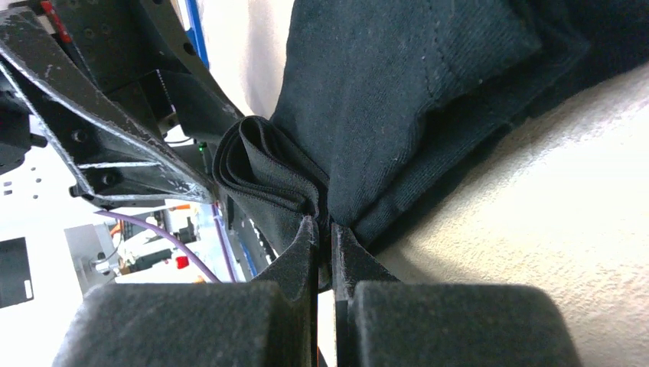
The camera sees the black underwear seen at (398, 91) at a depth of 9.0 centimeters.
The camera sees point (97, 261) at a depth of 117.3 centimeters.
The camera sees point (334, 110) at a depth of 13.4 centimeters.
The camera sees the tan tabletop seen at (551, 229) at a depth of 7.2 centimeters.
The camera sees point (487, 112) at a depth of 7.3 centimeters.
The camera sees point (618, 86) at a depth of 5.7 centimeters.
